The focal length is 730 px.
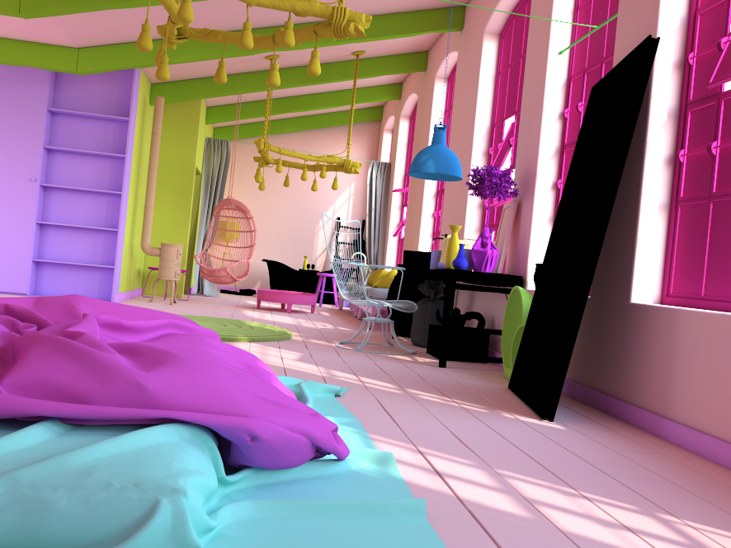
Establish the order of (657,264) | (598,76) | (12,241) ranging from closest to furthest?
(657,264), (598,76), (12,241)

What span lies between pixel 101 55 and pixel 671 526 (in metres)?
7.99

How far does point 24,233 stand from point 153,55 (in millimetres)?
2743

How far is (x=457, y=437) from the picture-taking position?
346 cm

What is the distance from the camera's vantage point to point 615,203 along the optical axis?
467cm

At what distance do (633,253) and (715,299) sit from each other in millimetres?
622

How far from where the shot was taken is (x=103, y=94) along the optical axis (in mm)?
9433

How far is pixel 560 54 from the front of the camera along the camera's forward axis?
20.1 ft

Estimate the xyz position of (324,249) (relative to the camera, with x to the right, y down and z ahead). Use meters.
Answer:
(-0.84, -0.51, 15.12)

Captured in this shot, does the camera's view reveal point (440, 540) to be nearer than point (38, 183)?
Yes

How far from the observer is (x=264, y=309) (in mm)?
10847

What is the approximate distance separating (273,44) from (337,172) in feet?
31.8

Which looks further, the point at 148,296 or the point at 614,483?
the point at 148,296

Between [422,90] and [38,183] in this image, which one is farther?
[422,90]

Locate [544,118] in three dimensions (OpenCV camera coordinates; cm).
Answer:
(151, -132, 613)

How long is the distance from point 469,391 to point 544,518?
2546 millimetres

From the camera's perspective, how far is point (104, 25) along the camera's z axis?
25.5 feet

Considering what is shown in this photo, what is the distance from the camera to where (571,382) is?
5.02 m

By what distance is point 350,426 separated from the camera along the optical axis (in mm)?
3456

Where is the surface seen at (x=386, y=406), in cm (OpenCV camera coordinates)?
(12, 74, 406)

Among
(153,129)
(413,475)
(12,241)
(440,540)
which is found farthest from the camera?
(153,129)

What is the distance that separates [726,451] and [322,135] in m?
12.5

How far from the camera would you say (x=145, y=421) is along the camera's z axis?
2.14 m
